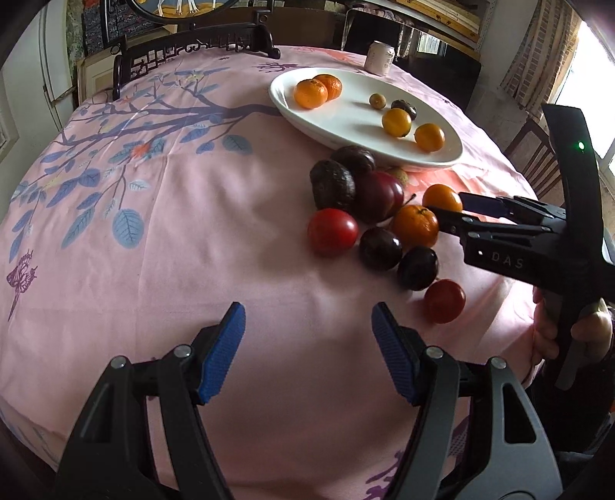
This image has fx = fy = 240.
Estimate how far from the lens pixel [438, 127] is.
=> 22.6 cm
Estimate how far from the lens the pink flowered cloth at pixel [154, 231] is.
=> 14.4 cm
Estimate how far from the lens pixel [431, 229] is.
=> 15.1 cm
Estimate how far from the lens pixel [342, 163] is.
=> 17.1 cm
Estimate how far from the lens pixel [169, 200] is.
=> 16.1 cm
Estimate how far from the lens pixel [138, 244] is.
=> 13.6 cm
